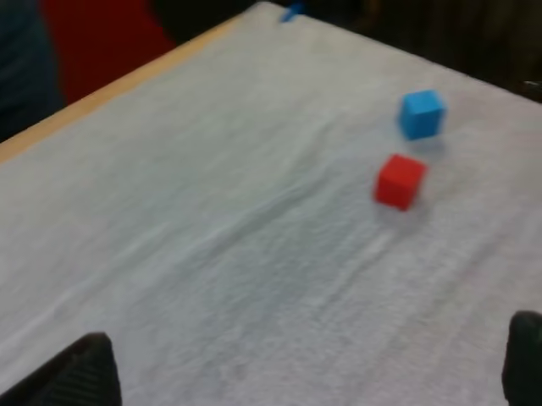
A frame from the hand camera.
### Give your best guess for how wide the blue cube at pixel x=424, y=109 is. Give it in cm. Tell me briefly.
The blue cube at pixel x=424, y=109 measures 5.4 centimeters across.

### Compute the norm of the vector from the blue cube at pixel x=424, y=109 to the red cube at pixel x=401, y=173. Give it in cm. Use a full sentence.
The Euclidean distance from the blue cube at pixel x=424, y=109 to the red cube at pixel x=401, y=173 measures 11.0 centimeters.

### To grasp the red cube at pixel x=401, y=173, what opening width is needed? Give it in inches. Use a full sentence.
To fit around the red cube at pixel x=401, y=173, the fingers should spread 1.6 inches.

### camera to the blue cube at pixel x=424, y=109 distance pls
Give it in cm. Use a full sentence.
The depth of the blue cube at pixel x=424, y=109 is 58.8 centimeters.

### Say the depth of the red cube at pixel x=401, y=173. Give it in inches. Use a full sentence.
The red cube at pixel x=401, y=173 appears at a camera distance of 20.6 inches.

